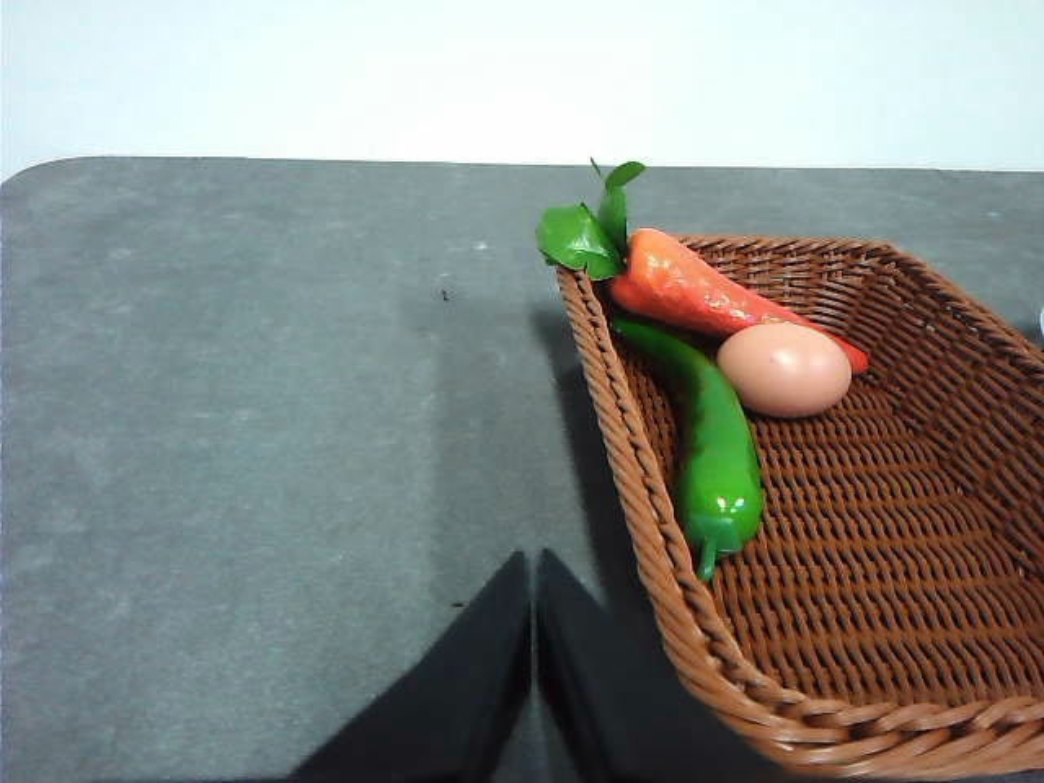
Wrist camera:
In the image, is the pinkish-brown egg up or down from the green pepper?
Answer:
Up
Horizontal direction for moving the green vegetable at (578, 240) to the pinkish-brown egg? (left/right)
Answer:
Right
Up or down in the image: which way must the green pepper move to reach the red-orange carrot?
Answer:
Up
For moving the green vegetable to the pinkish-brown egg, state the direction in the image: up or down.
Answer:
Down
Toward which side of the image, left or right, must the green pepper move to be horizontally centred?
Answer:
Left
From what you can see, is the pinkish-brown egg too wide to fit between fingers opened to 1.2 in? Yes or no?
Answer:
Yes
